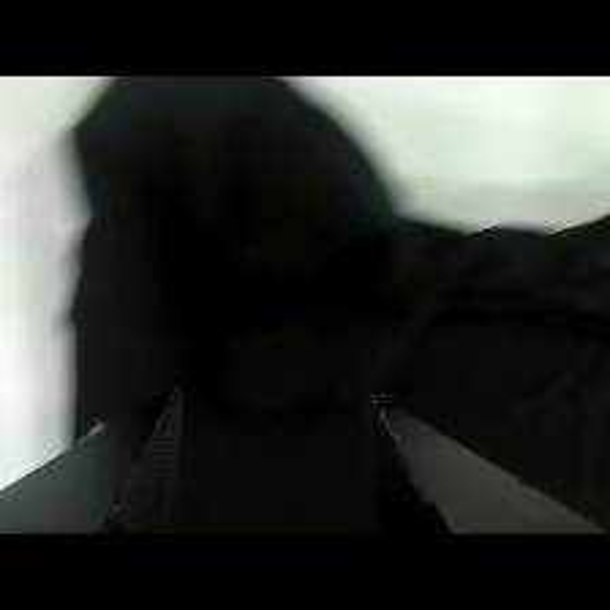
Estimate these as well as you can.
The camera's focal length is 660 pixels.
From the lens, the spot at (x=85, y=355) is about 26 centimetres away.
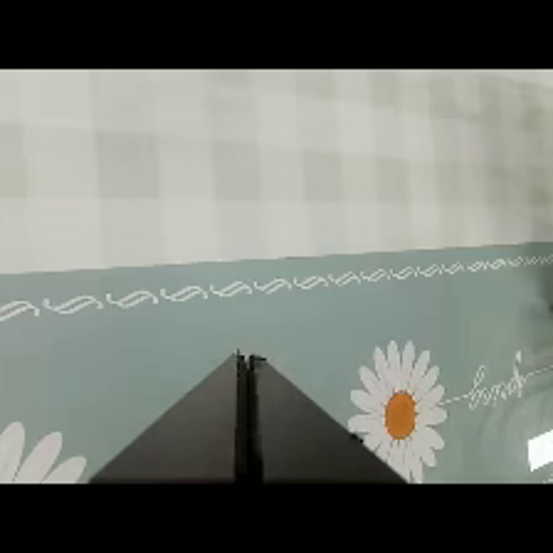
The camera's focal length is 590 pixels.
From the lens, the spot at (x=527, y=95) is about 64 centimetres away.
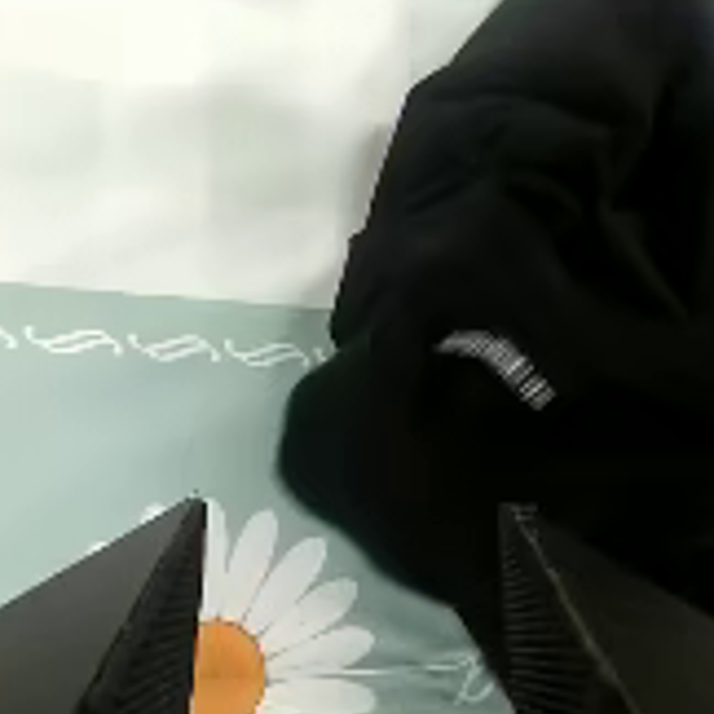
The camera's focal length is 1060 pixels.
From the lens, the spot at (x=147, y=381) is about 37 centimetres away.
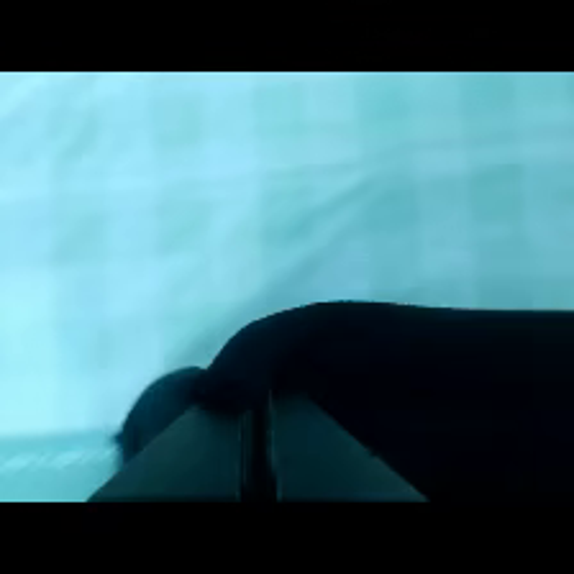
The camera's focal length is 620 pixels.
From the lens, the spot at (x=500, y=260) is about 42 centimetres away.
